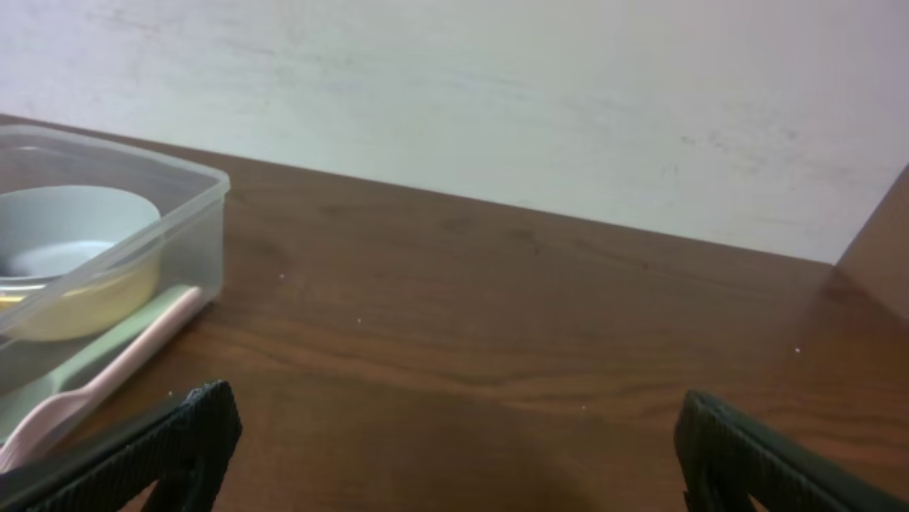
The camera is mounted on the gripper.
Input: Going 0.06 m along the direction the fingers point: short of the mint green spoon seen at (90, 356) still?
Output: yes
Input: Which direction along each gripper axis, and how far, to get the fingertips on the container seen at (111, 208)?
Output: left by 0.244 m, down by 0.035 m and forward by 0.237 m
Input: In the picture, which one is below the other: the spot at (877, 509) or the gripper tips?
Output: the spot at (877, 509)
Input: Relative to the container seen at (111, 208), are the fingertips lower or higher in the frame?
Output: lower
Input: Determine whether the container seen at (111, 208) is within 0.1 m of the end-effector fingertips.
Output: no
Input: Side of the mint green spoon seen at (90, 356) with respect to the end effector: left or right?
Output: left
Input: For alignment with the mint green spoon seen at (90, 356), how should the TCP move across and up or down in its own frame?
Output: left by 0.210 m and down by 0.093 m
